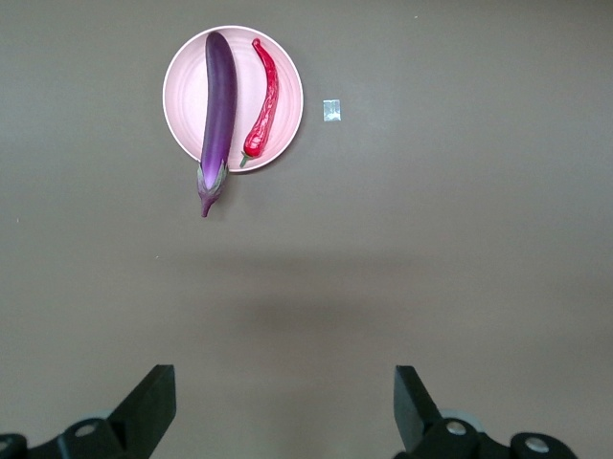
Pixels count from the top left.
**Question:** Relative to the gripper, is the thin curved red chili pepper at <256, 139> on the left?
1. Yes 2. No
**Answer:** 1

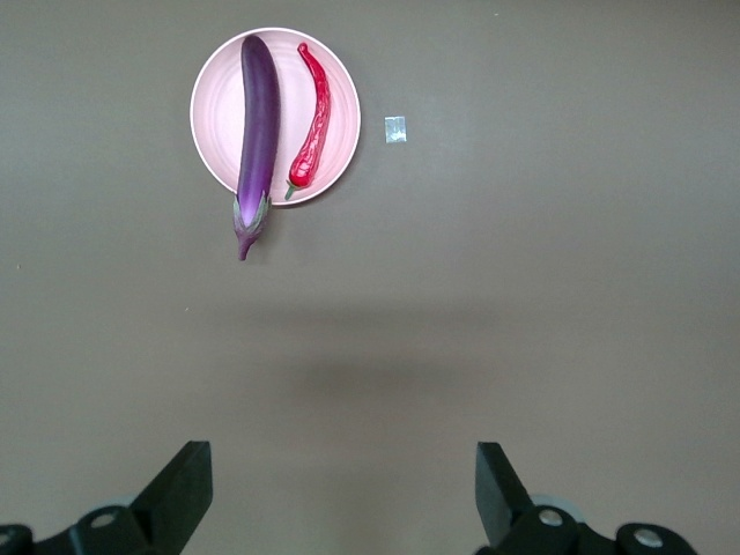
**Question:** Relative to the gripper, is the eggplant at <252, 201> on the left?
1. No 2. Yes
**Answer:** 2

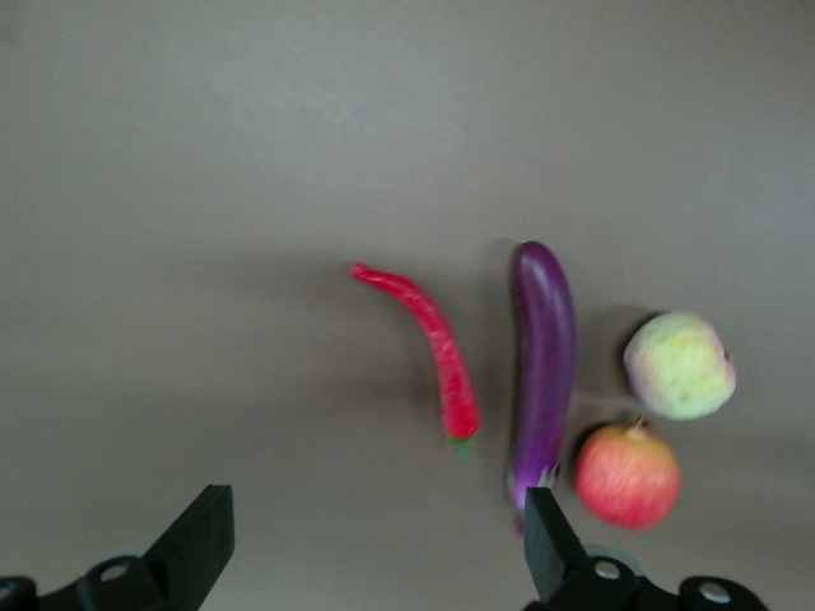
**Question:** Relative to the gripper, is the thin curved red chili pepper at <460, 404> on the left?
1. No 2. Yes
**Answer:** 1

